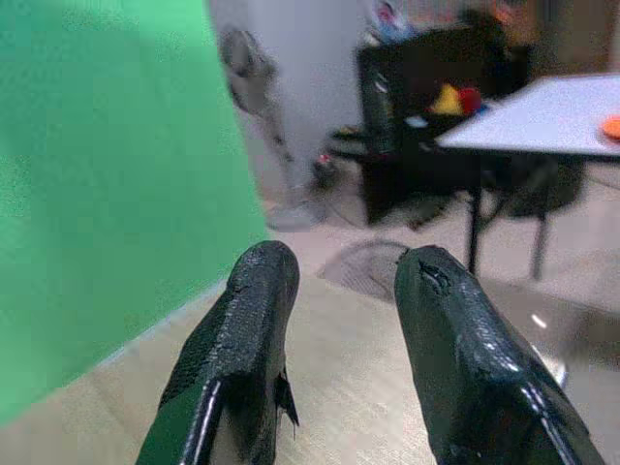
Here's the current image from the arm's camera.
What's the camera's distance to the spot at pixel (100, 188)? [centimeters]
35
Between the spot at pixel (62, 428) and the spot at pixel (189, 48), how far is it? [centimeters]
36
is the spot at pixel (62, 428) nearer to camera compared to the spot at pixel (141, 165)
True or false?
true
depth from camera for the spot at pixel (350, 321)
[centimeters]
38
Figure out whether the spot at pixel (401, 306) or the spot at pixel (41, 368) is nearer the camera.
spot at pixel (401, 306)
